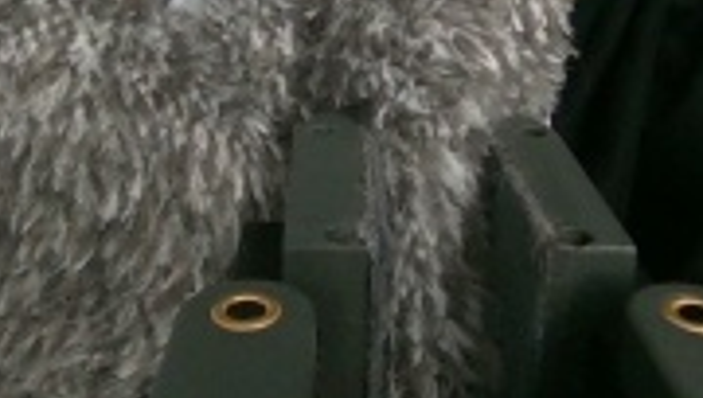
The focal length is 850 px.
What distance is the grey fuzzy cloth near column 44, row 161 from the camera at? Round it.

10 centimeters

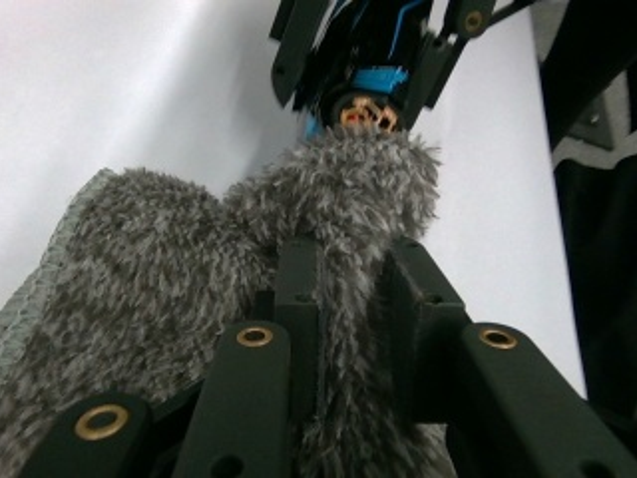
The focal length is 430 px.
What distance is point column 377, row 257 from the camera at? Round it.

9 centimeters

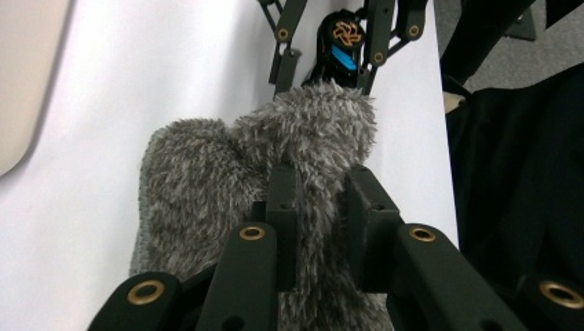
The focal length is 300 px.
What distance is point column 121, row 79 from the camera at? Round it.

22 centimeters

